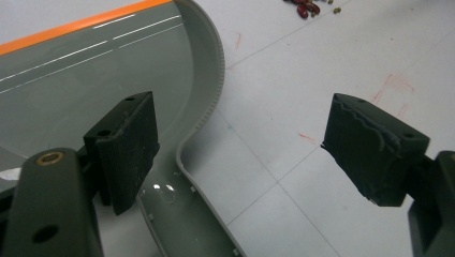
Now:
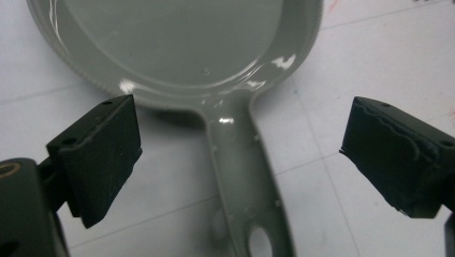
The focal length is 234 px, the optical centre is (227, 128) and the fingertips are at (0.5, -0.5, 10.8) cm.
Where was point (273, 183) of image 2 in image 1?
[227, 234]
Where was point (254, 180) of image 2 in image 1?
[208, 235]
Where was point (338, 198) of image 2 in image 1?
[308, 217]
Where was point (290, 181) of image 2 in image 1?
[253, 218]
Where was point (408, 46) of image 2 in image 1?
[314, 55]
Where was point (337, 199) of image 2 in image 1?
[307, 219]
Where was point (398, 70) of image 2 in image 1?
[314, 77]
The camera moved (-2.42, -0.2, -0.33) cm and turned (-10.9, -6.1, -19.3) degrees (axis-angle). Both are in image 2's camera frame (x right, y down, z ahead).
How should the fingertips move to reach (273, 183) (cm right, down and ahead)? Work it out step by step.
Match in image 1: (227, 234)
Lens distortion: small
Without the rotation = (227, 234) rotated by (10.9, 6.1, 19.3) degrees = (225, 183)
Disparity in x = 225 - 273 = -48 px
Pixels from centre = 225 - 227 = -2 px
Depth = (focal length · move right - pixels from centre · move ahead) / disparity = (234 · (-2.42) - (-2) · (-0.33)) / (-48) = (-566.28 - 0.66) / (-48) = -566.94 / (-48) = 11.8 cm
Right of the camera = (x - centre x) · depth / focal length = (273 - 227) · 11.8 / 234 = 2.3 cm
Down from the camera = (y - centre y) · depth / focal length = (183 - 128) · 11.8 / 234 = 2.8 cm
From the fingertips = (right, down, depth) - fingertips = (2.3, 2.8, 11.8) - (0.5, -0.5, 10.8) = (1.8, 3.3, 1.0) cm
Would closing now pinch that exact spot? no
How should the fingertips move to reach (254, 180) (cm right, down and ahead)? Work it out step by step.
Match in image 1: (208, 235)
Lens distortion: small
Without the rotation = (208, 235) rotated by (10.9, 6.1, 19.3) degrees = (208, 178)
Disparity in x = 208 - 254 = -46 px
Pixels from centre = 208 - 227 = -19 px
Depth = (focal length · move right - pixels from centre · move ahead) / disparity = (234 · (-2.42) - (-19) · (-0.33)) / (-46) = (-566.28 - 6.27) / (-46) = -572.55 / (-46) = 12.4 cm
Right of the camera = (x - centre x) · depth / focal length = (254 - 227) · 12.4 / 234 = 1.4 cm
Down from the camera = (y - centre y) · depth / focal length = (180 - 128) · 12.4 / 234 = 2.8 cm
From the fingertips = (right, down, depth) - fingertips = (1.4, 2.8, 12.4) - (0.5, -0.5, 10.8) = (0.9, 3.3, 1.6) cm
Would closing now pinch that exact spot? no
